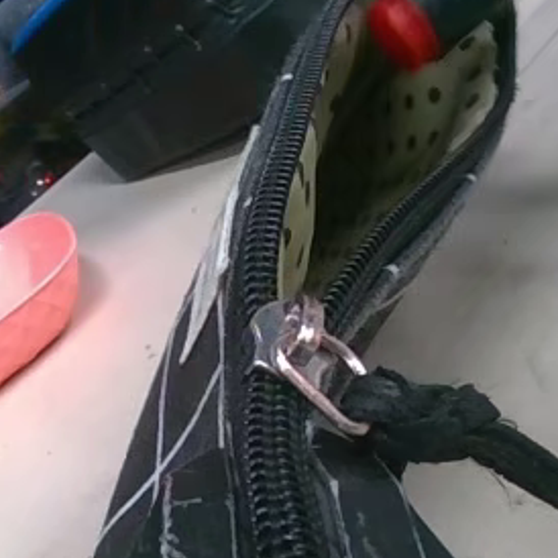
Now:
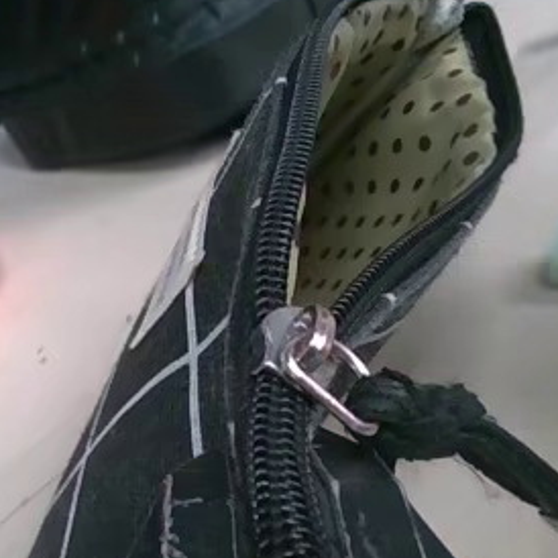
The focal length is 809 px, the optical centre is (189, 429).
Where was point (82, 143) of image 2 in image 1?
[166, 143]
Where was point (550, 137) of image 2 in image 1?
out of view
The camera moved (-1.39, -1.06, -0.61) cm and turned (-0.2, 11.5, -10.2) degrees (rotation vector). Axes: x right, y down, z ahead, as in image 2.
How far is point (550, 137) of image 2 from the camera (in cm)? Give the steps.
Match in image 1: out of view, so can't triangulate
Estimated depth ≈ 31.0 cm
